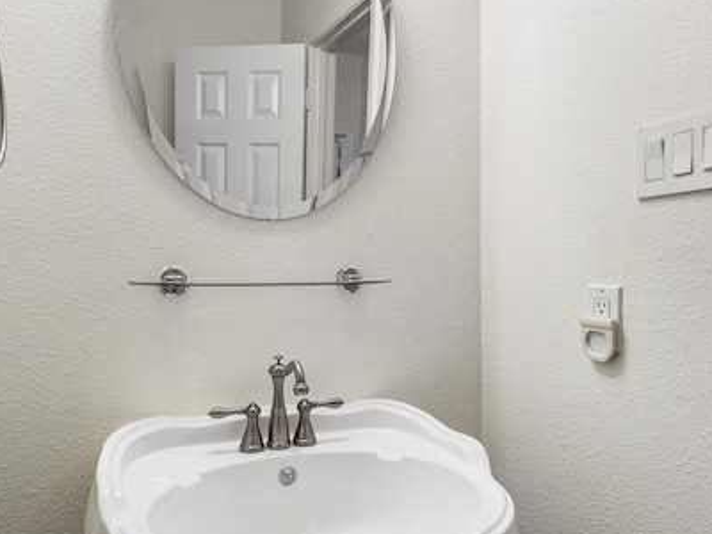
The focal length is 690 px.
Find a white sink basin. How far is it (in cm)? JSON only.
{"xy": [328, 520], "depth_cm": 104.9}
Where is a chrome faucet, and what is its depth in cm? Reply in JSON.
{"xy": [278, 403], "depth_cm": 108.6}
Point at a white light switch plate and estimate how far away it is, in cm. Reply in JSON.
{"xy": [700, 159], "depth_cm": 83.8}
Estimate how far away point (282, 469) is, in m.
1.05
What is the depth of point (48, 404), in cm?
105.2
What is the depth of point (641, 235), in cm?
93.1
